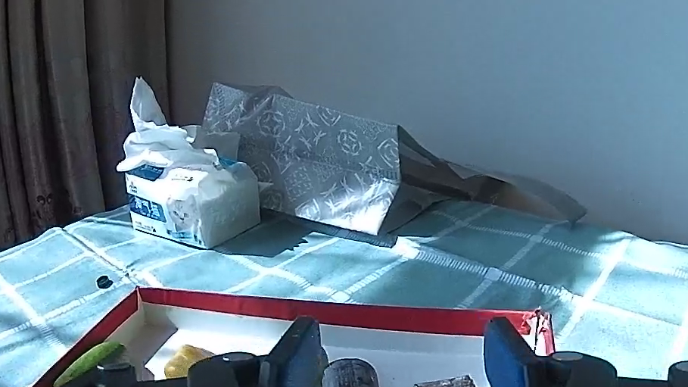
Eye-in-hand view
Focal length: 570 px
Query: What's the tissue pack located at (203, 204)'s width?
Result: 8.4 cm, roughly.
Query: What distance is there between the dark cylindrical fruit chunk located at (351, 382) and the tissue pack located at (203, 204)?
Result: I get 30.7 cm.
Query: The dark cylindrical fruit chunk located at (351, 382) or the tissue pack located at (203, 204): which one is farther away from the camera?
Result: The tissue pack, I'd say.
